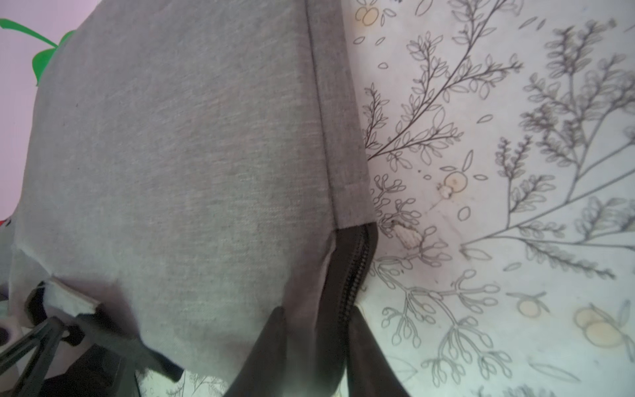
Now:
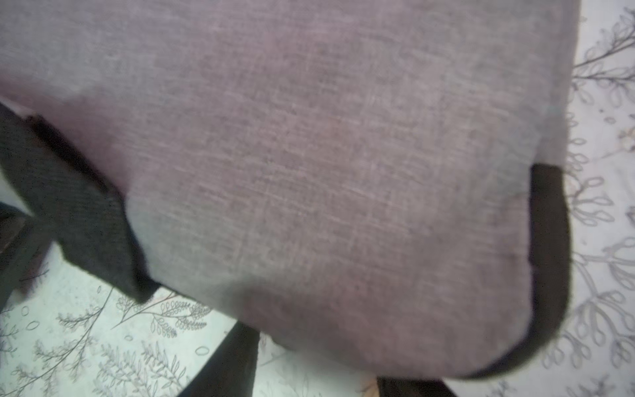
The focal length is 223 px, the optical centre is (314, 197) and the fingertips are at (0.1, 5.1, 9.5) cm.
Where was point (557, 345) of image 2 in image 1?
[439, 366]
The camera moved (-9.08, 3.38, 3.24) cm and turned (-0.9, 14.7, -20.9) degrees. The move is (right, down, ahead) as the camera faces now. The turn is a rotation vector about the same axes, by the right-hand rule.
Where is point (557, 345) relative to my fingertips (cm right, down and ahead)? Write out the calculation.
Match in image 1: (439, 366)
Lens distortion: small
Corrected for the turn = (439, 366) rotated by (0.9, -14.7, 20.9) degrees = (312, 370)
Shift in x = 312 − 557 = -245 px
Pixels from centre = 312 − 314 = -2 px
Depth = (focal length × move right − pixels from centre × move ahead) / shift = (223 × (-9.08) − (-2) × 3.24) / (-245) = (-2024.84 − (-6.48)) / (-245) = -2018.36 / (-245) = 8.2 cm
Right of the camera ≈ 9.0 cm
Down from the camera ≈ 5.1 cm
From the fingertips = (right, down, depth) − fingertips = (9.0, 5.1, 8.2) − (0.1, 5.1, 9.5) = (8.9, 0.0, -1.3) cm
Would the fingertips close on that exact spot? no
